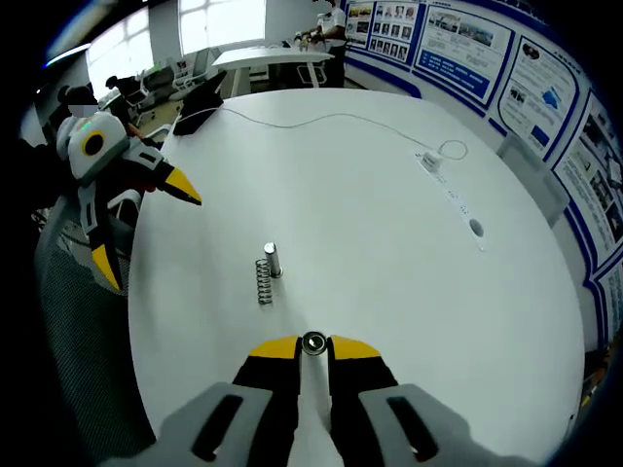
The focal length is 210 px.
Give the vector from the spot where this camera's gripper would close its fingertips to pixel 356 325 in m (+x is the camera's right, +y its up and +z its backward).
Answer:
(0.042, -0.032, -0.085)

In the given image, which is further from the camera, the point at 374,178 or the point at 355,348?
the point at 374,178

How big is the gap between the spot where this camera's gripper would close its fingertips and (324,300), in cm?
9.9

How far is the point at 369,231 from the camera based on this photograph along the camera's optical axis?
0.28 meters

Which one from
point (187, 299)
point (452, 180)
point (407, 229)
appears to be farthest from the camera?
point (452, 180)

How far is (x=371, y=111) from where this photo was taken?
51.9cm

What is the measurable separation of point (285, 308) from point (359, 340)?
0.290ft

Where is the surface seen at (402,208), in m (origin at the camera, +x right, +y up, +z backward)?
(0.140, 0.051, -0.307)

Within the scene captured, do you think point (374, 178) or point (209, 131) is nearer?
point (374, 178)

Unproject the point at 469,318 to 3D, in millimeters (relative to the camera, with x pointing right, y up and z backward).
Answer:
(219, -111, -215)

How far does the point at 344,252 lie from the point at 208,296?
0.17 metres

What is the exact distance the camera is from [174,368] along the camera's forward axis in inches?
6.29

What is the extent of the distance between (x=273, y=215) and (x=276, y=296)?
114 millimetres

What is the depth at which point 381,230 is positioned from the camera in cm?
28.1

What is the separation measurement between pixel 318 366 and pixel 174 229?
10.64 inches

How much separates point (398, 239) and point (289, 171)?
0.21 m

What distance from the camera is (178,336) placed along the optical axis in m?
0.18

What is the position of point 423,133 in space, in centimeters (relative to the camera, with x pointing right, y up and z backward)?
(32.1, 31.5, -48.5)

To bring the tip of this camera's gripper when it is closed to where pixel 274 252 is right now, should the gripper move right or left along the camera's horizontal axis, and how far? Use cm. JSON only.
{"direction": "left", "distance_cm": 4.1}

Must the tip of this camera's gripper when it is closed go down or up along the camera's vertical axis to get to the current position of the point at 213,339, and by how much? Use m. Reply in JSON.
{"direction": "down", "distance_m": 0.047}

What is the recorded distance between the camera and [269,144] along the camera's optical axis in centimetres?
37.6

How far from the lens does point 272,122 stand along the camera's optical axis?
433 millimetres

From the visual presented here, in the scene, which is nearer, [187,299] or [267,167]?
[187,299]

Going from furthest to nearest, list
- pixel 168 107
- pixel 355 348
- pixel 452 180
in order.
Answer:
pixel 168 107, pixel 452 180, pixel 355 348

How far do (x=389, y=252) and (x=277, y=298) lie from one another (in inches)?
6.12

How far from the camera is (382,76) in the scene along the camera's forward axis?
227.0 centimetres

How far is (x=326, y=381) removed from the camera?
175 millimetres
